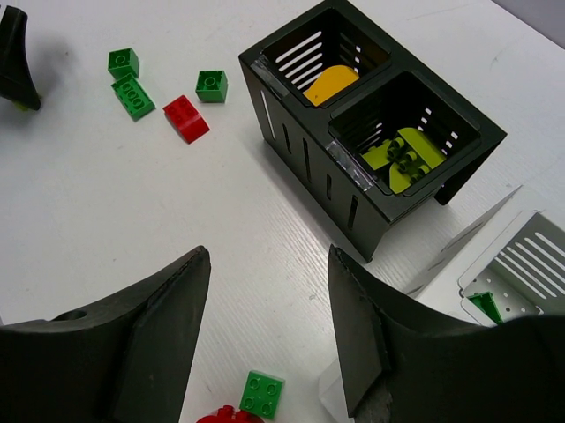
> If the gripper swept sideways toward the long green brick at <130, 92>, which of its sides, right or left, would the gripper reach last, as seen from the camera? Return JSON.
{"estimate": "left"}
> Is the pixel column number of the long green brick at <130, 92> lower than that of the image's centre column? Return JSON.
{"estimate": "yes"}
